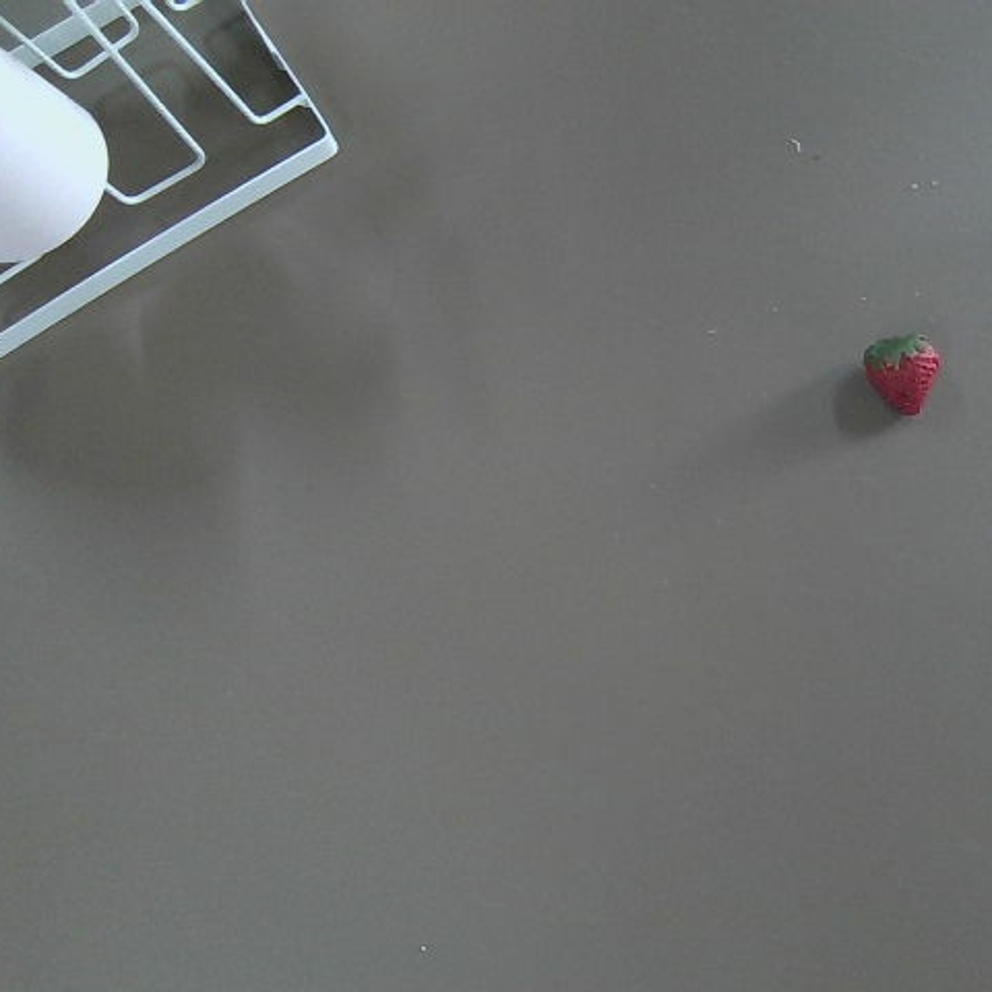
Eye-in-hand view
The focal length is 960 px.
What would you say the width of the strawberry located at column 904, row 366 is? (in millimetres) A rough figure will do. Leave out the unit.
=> 31
